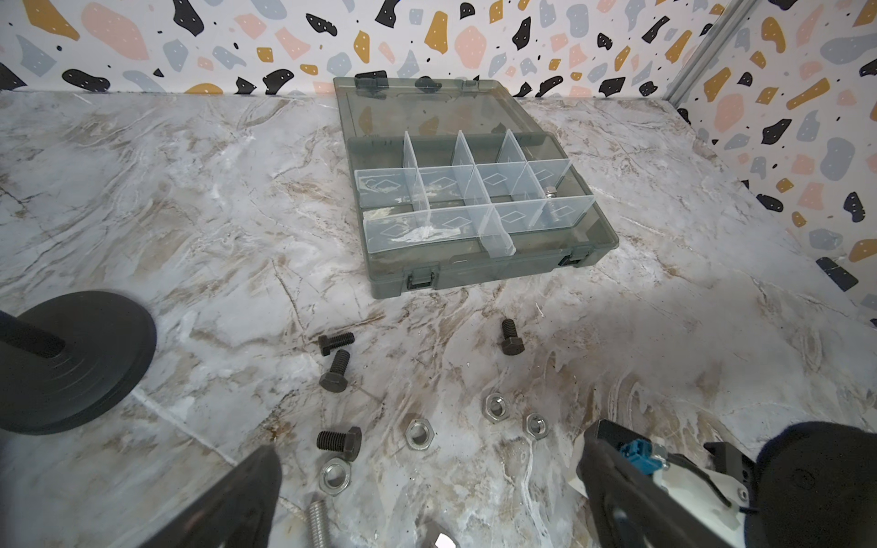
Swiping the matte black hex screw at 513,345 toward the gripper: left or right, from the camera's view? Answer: left
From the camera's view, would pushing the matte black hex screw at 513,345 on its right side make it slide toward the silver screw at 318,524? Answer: yes
